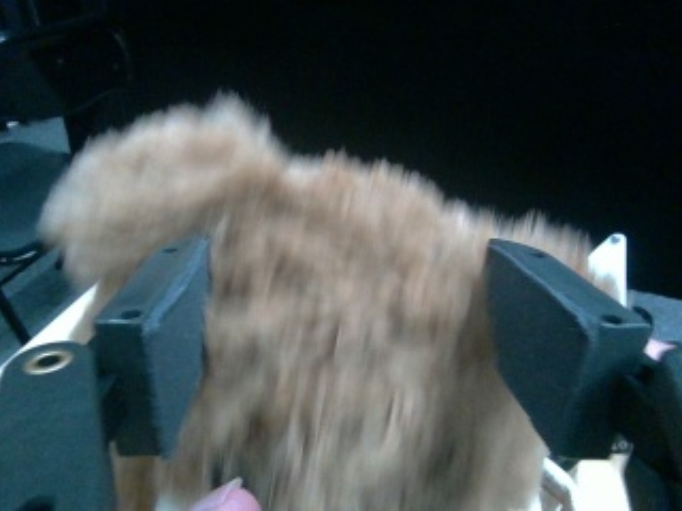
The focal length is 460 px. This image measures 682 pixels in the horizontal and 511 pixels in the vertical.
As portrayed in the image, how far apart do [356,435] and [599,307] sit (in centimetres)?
6.0

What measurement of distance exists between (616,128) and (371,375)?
1.07 m

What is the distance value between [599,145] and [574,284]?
108.2cm

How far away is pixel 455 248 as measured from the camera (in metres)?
0.14

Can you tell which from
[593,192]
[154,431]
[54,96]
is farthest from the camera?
[593,192]

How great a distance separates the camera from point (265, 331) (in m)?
0.12

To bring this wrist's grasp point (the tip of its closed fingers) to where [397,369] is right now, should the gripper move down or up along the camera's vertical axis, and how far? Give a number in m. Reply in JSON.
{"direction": "down", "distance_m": 0.021}

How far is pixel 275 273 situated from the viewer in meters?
0.13

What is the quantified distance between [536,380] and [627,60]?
101.8 cm

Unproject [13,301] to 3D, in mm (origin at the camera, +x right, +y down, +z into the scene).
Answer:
(-916, 128, 1220)

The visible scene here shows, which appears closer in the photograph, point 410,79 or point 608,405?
point 608,405

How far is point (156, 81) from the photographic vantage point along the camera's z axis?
0.96 meters

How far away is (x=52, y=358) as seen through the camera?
68mm

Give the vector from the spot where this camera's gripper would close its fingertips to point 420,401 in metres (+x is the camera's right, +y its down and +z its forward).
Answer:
(0.019, 0.028, 0.002)

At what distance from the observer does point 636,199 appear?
3.622 ft

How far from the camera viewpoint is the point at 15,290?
1.25 meters

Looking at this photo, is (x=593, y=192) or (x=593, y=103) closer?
(x=593, y=103)

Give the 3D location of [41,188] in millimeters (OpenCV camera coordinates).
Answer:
(-627, -141, 919)

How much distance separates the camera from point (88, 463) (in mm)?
51

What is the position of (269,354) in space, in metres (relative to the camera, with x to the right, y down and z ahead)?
(-0.018, 0.025, 0.115)

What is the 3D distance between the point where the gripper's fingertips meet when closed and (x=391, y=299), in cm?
2.0

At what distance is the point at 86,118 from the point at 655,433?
121.5 centimetres

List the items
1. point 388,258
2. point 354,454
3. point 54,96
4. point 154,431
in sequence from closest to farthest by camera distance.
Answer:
point 154,431
point 354,454
point 388,258
point 54,96

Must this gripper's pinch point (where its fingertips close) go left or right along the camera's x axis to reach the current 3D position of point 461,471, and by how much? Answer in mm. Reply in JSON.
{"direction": "right", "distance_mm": 29}

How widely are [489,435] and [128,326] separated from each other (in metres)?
0.09

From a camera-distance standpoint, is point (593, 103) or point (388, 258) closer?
point (388, 258)

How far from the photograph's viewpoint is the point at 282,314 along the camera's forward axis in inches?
4.81
